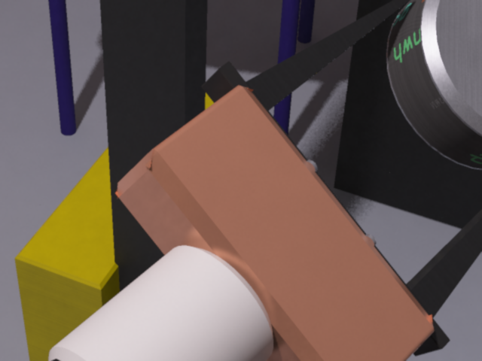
Input: The point at <76, 311> is less than 3000 millimetres from camera, true? (yes/no)
Output: yes
Input: Now determine: the point at <160, 359> or the point at <456, 94>, which is farther from the camera? Use a full sentence.
Output: Of the point at <160, 359> and the point at <456, 94>, the more remote from the camera is the point at <456, 94>.
Input: Determine the distance from the point at <76, 311> to the point at <160, 359>. Use a full sentence.
Output: The point at <76, 311> and the point at <160, 359> sit about 973 millimetres from each other.
